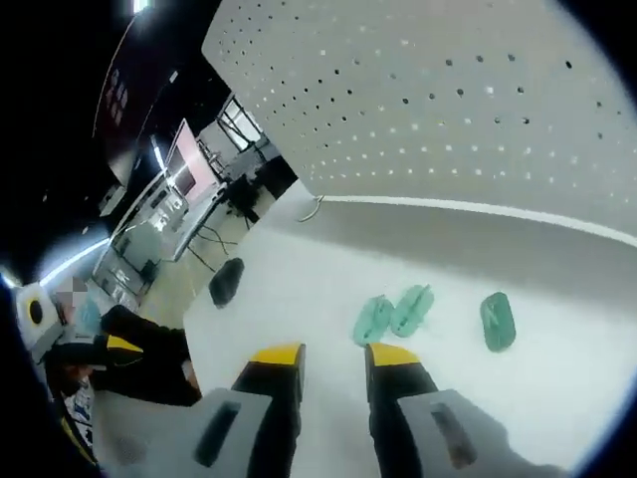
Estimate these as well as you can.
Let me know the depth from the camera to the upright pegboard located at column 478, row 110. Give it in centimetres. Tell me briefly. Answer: Around 10.9 centimetres.
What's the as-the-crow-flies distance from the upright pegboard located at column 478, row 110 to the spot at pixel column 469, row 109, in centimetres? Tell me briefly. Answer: approx 0.8 centimetres
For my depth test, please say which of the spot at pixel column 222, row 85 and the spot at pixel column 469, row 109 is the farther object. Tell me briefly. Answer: the spot at pixel column 222, row 85
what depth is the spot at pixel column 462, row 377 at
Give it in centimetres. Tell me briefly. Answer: That's 10.4 centimetres.
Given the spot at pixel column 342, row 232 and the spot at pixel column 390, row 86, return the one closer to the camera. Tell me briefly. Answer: Going with the spot at pixel column 390, row 86.
